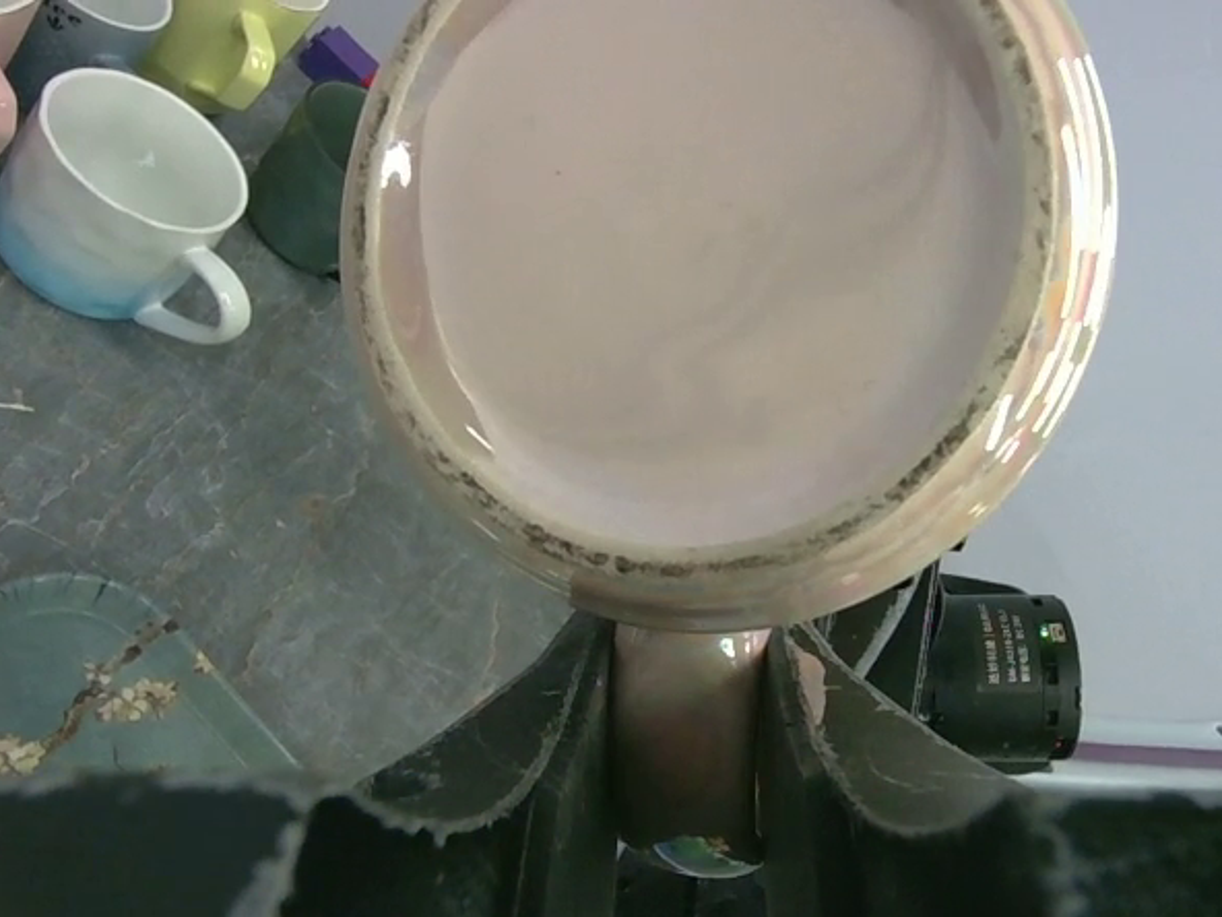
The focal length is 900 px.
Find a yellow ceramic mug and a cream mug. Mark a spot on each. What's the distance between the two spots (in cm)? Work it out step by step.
Yellow ceramic mug: pixel (228, 40), depth: about 48.8 cm
Cream mug: pixel (112, 238), depth: about 39.8 cm
Offset across the image: about 13.6 cm
Depth offset = 48.8 - 39.8 = 9.0 cm
Distance = sqrt(offset across the image^2 + depth offset^2) = sqrt(13.6^2 + 9.0^2) = 16.3 cm
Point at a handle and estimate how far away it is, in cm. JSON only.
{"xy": [155, 319], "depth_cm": 45.0}
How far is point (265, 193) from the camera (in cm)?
53.3
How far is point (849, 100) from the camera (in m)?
0.103
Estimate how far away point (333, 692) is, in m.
0.461
